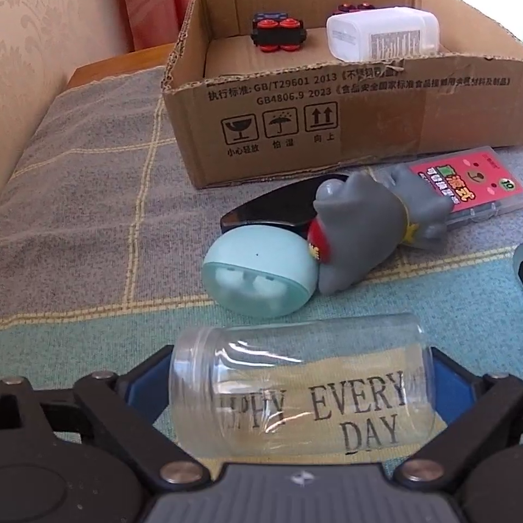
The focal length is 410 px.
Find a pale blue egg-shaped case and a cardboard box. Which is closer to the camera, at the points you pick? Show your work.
Pale blue egg-shaped case: pixel (259, 271), depth ≈ 19.6 cm
Cardboard box: pixel (250, 112), depth ≈ 22.2 cm
Depths: 19.6 < 22.2
Closer: pale blue egg-shaped case
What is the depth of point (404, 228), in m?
0.199
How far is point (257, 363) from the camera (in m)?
0.128
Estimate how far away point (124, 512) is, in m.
0.047
